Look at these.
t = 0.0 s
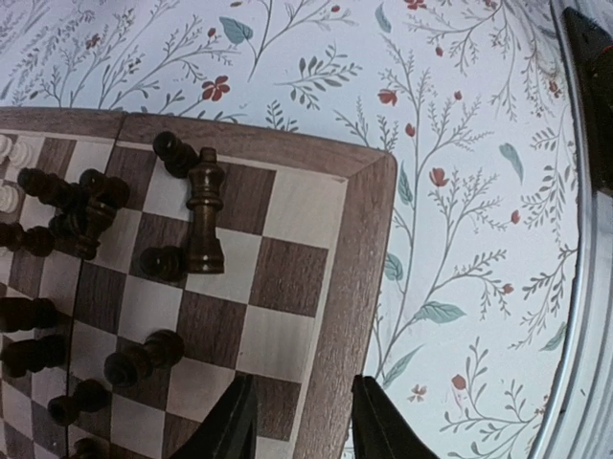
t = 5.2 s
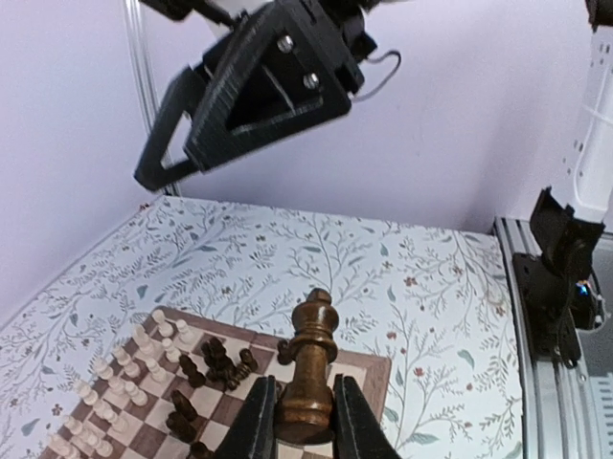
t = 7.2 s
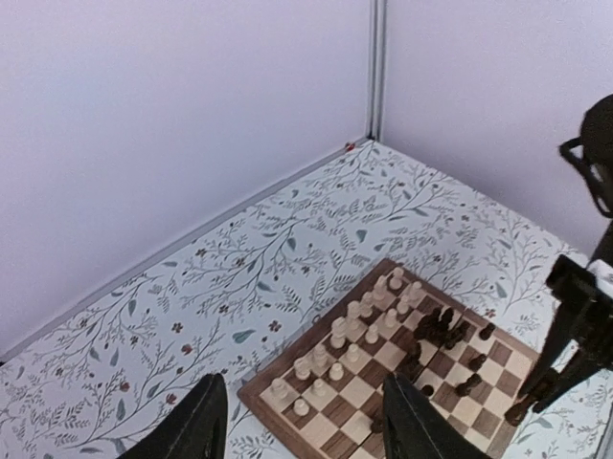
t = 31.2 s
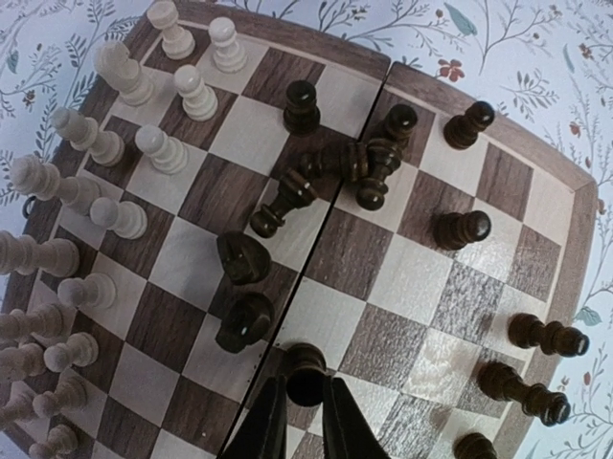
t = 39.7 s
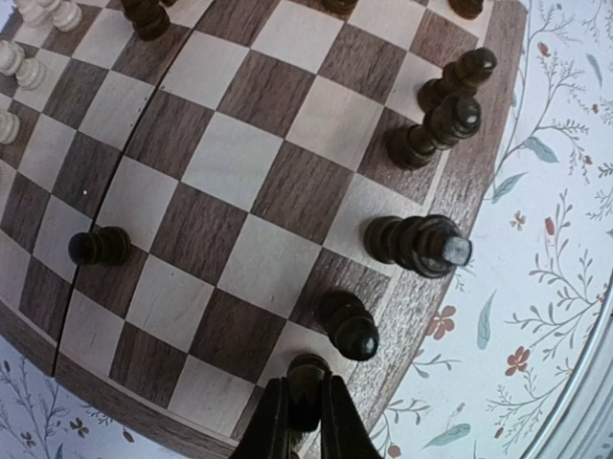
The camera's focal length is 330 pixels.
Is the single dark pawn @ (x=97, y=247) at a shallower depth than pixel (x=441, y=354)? yes
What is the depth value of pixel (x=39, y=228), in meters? 0.115
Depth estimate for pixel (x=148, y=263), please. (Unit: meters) 0.117
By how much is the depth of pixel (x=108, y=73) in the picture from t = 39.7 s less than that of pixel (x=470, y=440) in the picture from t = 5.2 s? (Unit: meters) 0.108
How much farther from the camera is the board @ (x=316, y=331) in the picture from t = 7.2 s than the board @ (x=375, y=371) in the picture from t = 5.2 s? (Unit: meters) 0.112
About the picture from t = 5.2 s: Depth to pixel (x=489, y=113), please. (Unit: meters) 0.454
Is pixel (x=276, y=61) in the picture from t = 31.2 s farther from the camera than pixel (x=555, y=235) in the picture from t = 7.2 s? no
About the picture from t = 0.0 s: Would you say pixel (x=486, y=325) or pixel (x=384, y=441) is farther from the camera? pixel (x=486, y=325)
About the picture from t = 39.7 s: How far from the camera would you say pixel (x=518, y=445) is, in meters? 0.148
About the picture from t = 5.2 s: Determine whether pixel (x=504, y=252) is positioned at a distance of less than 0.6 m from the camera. yes
